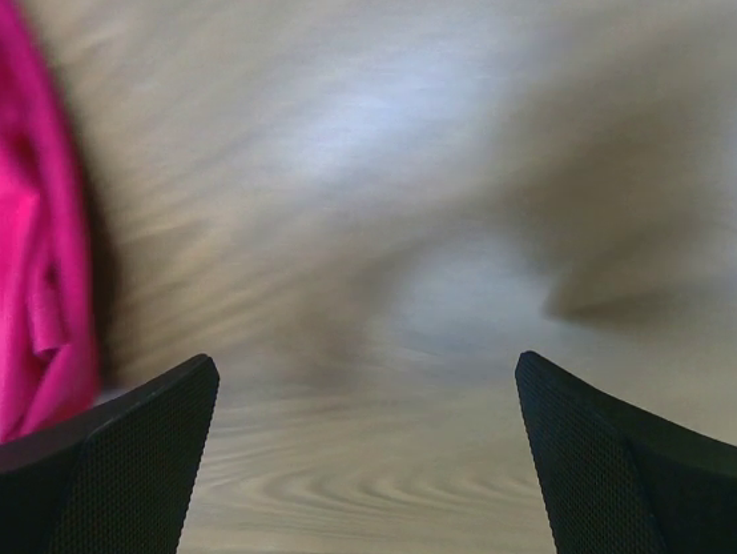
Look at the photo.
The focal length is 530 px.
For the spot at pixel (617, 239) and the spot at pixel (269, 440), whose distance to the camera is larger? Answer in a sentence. Of the spot at pixel (617, 239) and the spot at pixel (269, 440), the one sitting further away is the spot at pixel (269, 440).
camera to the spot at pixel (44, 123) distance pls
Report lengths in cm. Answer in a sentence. Relative to the camera, the spot at pixel (44, 123) sits at a depth of 20.6 cm.
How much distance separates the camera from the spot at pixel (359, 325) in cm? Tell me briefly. The spot at pixel (359, 325) sits 19.7 cm from the camera.
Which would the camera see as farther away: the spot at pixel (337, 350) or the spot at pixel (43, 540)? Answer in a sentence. For the spot at pixel (337, 350) versus the spot at pixel (43, 540), the deeper object is the spot at pixel (337, 350).
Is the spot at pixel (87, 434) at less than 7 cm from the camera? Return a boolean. False
